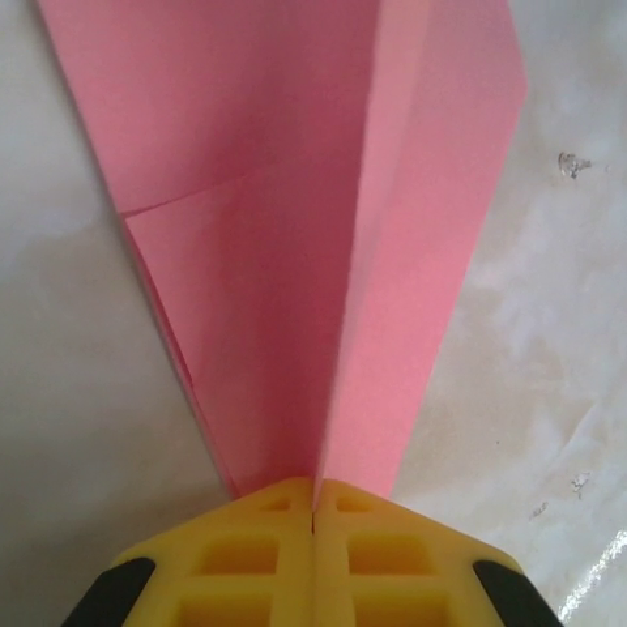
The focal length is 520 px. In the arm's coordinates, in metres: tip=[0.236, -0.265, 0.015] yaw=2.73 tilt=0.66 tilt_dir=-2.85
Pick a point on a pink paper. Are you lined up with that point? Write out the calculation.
Pink paper: at (299, 153)
Where the gripper would land if lowered straight down: (306, 499)
Gap right in the image ~ -0.003 m
Gap up in the image ~ 0.063 m
Image right, in the arm's axes = (cos(yaw), sin(yaw)) = (cos(2.73), sin(2.73)) = (-0.916, 0.400)
Image up, in the arm's axes = (-sin(yaw), cos(yaw)) = (-0.400, -0.916)
Move = gap right * image right + gap up * image up = -0.003 * (-0.916, 0.400) + 0.063 * (-0.400, -0.916) = (-0.022, -0.059) m
Target = tip + move = (0.236, -0.265) + (-0.022, -0.059) = (0.214, -0.324) m
Distance to move = sqrt((-0.022)**2 + (-0.059)**2) = 0.063 m
Lined up (within 0.02 m)? 0.063 >= 0.02, so no
